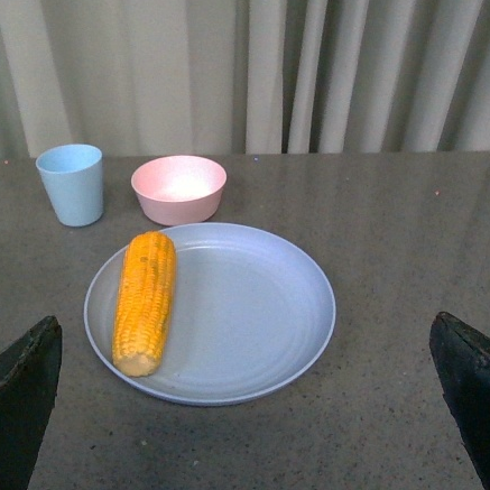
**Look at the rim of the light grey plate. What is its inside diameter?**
~8.4in

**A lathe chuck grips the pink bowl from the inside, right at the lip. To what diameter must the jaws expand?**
~4.4in

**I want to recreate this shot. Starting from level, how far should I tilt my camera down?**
~36 degrees

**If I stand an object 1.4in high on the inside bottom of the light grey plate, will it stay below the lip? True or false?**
false

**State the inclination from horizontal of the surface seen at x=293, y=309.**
~15 degrees

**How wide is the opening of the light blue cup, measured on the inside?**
~2.8in

